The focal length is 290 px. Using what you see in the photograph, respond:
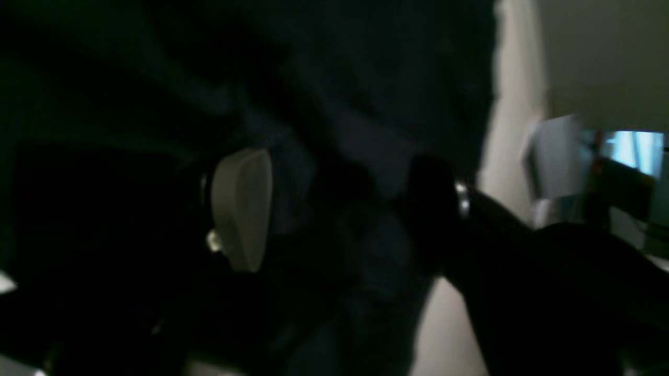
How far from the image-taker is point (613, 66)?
368 millimetres

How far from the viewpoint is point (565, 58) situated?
39.1cm

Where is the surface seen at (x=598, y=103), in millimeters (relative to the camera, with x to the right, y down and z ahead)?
(382, -123, 411)

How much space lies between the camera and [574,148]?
44.5 cm

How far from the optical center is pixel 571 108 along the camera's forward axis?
0.44m

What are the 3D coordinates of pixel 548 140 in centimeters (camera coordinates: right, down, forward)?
(32.6, -7.3, 43.6)

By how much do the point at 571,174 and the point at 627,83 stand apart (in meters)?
0.15

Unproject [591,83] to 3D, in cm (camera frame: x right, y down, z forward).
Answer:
(35.9, -14.8, 39.7)

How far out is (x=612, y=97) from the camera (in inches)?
15.60

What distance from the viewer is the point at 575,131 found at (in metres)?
0.44

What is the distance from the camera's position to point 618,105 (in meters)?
0.40

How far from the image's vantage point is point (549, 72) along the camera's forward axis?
41.5 cm

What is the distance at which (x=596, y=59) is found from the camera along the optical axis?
0.37m
